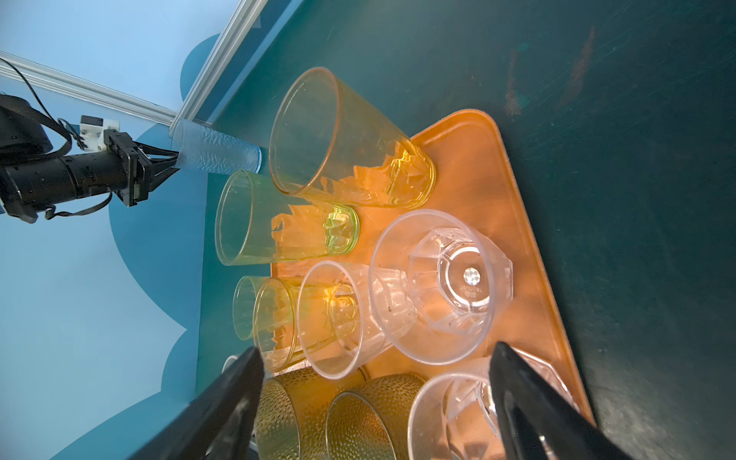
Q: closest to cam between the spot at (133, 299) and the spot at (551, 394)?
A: The spot at (551, 394) is nearer.
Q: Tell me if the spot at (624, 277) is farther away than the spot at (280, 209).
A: No
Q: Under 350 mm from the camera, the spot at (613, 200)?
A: Yes
